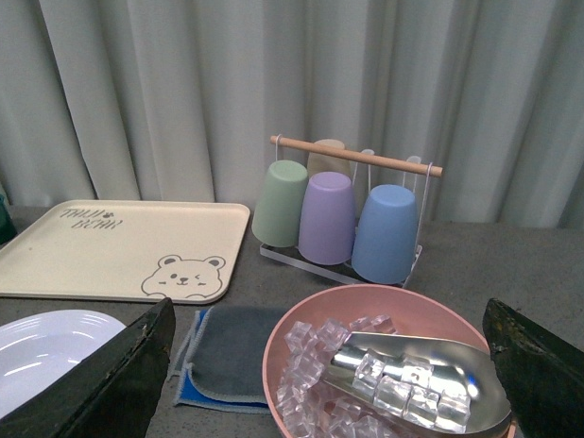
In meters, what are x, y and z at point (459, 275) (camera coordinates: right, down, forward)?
(0.254, 0.085, 0.568)

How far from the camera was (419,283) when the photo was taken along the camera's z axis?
55.1 centimetres

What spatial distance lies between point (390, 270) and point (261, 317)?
170 millimetres

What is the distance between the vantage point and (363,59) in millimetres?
578

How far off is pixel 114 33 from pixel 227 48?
0.184 meters

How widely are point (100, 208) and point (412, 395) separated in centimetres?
66.7

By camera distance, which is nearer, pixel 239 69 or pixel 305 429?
pixel 305 429

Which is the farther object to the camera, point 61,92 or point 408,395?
point 61,92

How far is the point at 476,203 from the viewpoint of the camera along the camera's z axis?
27.71 inches

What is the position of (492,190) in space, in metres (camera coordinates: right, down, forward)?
(0.364, -0.052, 0.680)

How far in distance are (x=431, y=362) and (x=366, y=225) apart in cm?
17.8

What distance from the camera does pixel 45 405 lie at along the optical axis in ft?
0.207

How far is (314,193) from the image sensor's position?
46.8cm

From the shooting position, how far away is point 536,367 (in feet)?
0.264

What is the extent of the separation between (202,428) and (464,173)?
23.58 inches

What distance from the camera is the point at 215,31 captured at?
57.7cm

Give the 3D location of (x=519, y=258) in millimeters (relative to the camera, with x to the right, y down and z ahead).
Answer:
(369, 64, 607)

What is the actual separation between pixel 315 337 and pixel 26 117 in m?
0.630

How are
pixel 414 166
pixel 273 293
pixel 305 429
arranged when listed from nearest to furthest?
pixel 305 429
pixel 414 166
pixel 273 293

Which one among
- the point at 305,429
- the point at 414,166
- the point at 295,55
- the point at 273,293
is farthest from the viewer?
the point at 295,55

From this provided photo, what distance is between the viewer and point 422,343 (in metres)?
0.329

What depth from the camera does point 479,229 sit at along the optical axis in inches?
26.86

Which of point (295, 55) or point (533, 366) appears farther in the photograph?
point (295, 55)
